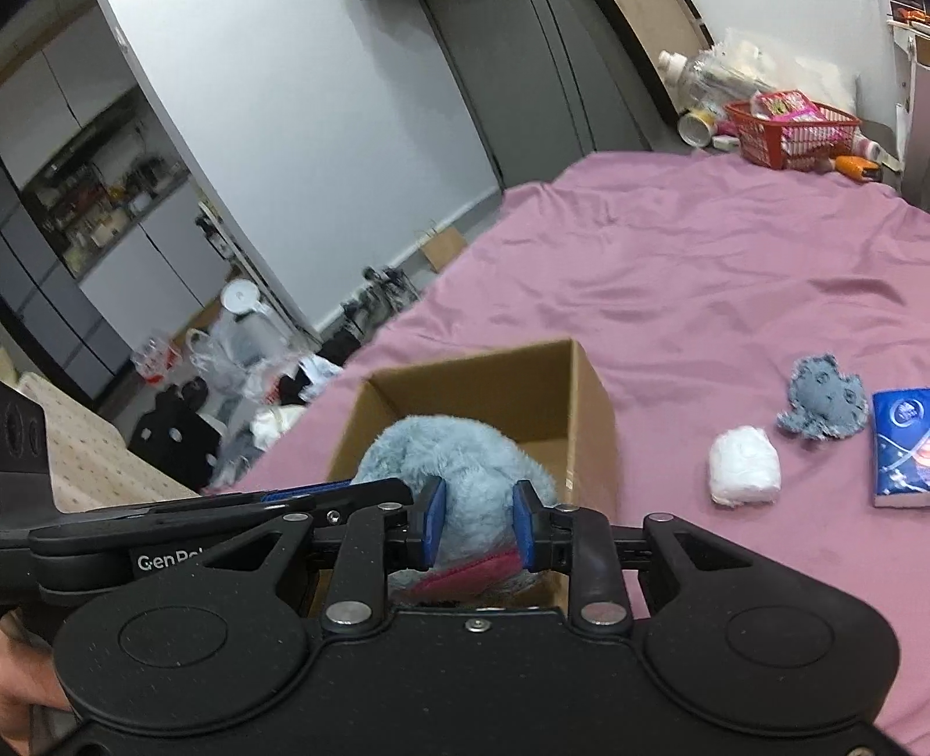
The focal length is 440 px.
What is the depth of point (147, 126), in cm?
162.9
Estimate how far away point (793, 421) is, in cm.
21.9
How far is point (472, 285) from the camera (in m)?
0.46
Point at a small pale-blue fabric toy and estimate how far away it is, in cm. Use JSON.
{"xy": [828, 400], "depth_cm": 20.6}
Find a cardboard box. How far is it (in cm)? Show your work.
Location: (540, 395)
Endpoints: (357, 396), (615, 433)
Size in the image = sqrt((615 - 357)**2 + (433 - 396)**2) = 261 px
Physical size ~ 16.7 cm
Distance from the camera = focal length * physical size / size in the image = 440 * 16.7 / 261 = 28.2 cm
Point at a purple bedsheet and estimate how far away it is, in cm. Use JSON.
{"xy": [698, 274], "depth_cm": 34.2}
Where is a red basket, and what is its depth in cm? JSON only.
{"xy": [792, 145], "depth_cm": 38.9}
